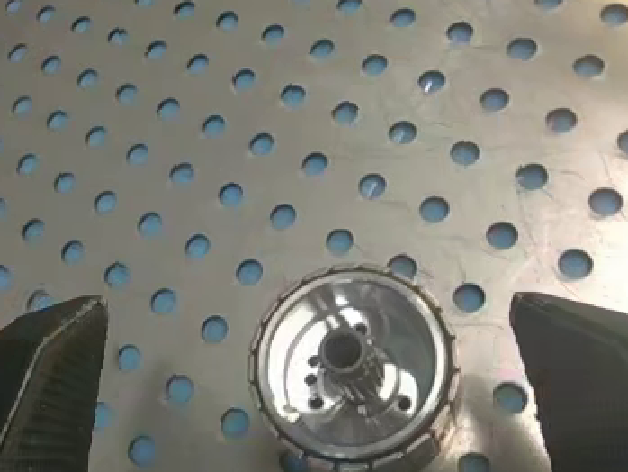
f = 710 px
Looking through the camera, the surface at (269, 152) is about 17.9 cm away.
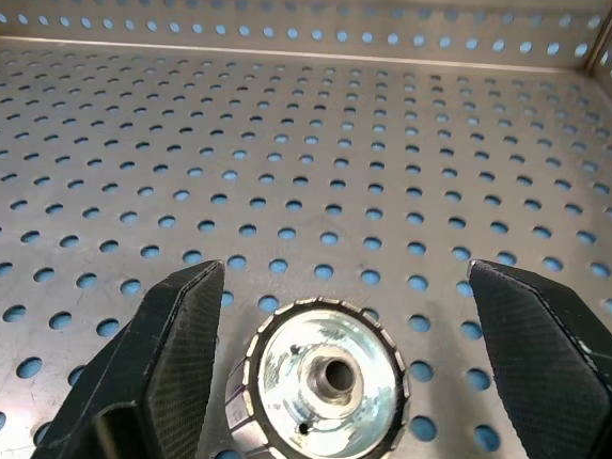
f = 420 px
Looking through the camera, the surface at (482, 169) is about 19.4 cm away.
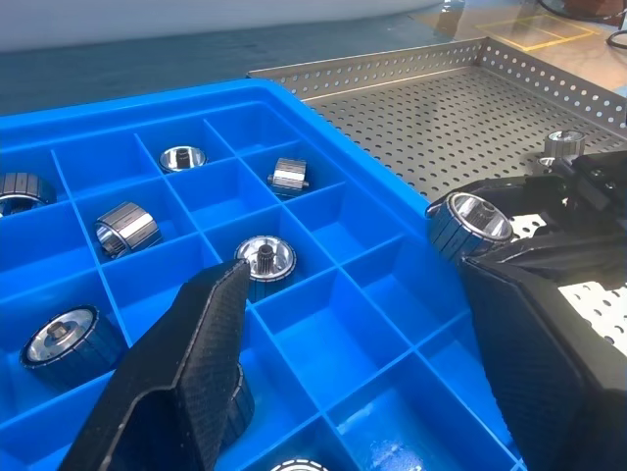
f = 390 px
Looking through the camera, the surface at (176, 53) is about 49.6 cm away.
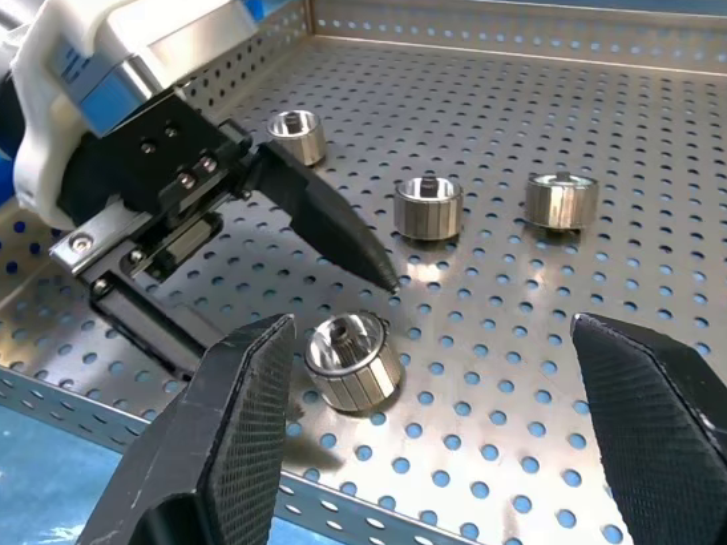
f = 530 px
Looking through the camera, the surface at (231, 124) is about 20.0 cm away.
